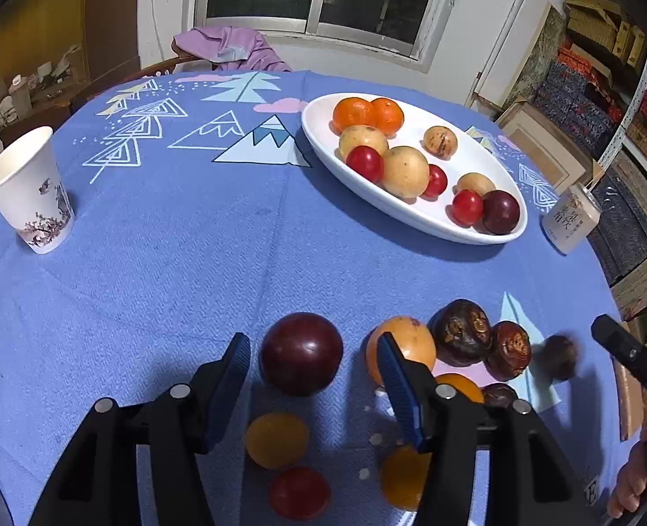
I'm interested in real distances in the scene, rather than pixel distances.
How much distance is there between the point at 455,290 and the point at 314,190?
0.137m

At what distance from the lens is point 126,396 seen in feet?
0.338

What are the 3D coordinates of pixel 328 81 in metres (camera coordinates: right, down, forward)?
(0.012, -0.307, 0.389)

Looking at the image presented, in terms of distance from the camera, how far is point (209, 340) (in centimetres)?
13.4

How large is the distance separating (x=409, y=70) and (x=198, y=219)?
1.357 m

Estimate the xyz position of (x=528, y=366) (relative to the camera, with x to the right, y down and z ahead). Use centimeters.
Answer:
(16.7, 8.1, 16.2)

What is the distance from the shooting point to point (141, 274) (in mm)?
146

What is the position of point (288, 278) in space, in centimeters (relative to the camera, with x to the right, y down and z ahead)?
(-2.2, 0.9, 16.7)

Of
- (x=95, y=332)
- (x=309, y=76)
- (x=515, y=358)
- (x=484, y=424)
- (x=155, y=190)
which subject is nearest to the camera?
(x=484, y=424)

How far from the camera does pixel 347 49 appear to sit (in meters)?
0.976

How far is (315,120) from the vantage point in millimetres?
250

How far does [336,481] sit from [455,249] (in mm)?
196

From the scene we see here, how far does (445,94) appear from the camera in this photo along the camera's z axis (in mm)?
1137

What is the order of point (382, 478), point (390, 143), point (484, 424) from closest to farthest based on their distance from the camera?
point (484, 424) → point (382, 478) → point (390, 143)

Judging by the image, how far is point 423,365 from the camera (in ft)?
0.295

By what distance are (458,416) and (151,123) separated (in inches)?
14.92

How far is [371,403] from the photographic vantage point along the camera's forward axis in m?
0.132

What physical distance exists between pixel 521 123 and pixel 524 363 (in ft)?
4.814

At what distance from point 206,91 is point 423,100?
1.316ft

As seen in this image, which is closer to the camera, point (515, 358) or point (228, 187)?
point (515, 358)

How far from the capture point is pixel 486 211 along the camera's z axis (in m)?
0.204

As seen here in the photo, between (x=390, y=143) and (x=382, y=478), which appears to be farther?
(x=390, y=143)

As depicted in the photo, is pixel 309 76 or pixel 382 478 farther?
pixel 309 76
